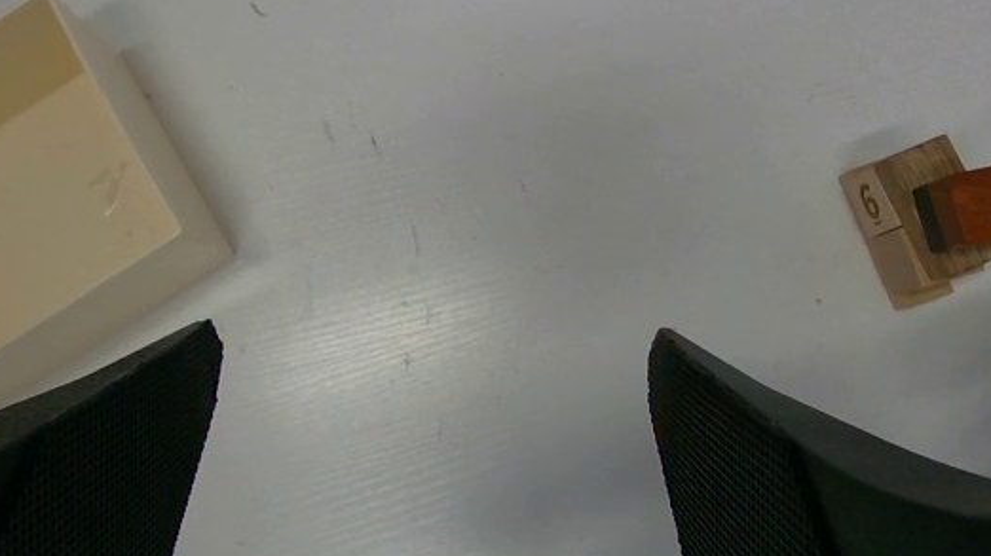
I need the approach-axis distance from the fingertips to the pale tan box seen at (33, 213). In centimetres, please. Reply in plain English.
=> Along the tool axis, the pale tan box seen at (33, 213) sits beyond the tool tip by 19.7 cm.
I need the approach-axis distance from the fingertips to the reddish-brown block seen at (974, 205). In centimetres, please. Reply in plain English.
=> Along the tool axis, the reddish-brown block seen at (974, 205) sits beyond the tool tip by 12.5 cm.
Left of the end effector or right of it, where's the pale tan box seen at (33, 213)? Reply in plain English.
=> With the gripper as reference, the pale tan box seen at (33, 213) sits to the left.
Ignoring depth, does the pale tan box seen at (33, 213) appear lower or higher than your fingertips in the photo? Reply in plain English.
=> The pale tan box seen at (33, 213) is higher in the photo.
